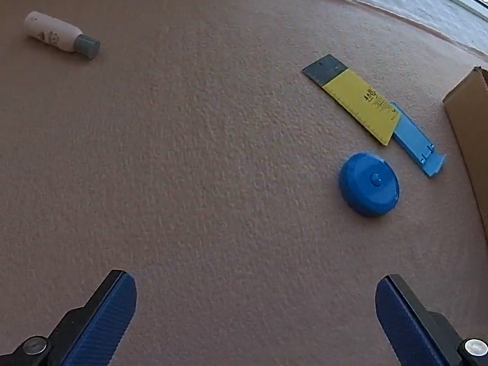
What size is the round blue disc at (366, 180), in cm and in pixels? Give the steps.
Real span ~ 4.9 cm
Edge pixels: (350, 157), (387, 212)
Apparent span = sqrt((387 - 350)**2 + (212 - 157)**2) = 66 px
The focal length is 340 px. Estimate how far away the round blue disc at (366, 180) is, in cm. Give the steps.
Distance = focal length * real span / apparent span = 340 * 4.9 / 66 = 25.2 cm
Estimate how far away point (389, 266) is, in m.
0.230
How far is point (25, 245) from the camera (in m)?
0.160
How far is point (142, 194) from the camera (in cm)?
19.8
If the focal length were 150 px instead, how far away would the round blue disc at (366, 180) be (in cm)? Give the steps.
Distance = focal length * real span / apparent span = 150 * 4.9 / 66 = 11.1 cm
